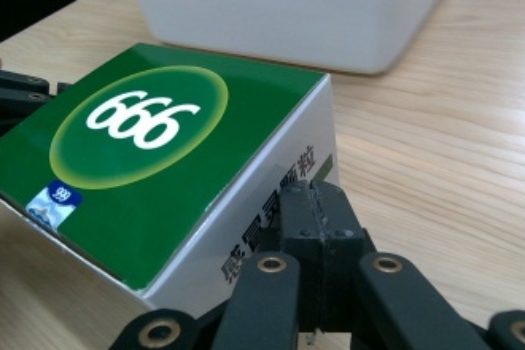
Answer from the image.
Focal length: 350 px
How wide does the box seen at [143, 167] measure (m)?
About 0.068m.
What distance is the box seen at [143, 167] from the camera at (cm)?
About 8.2cm.
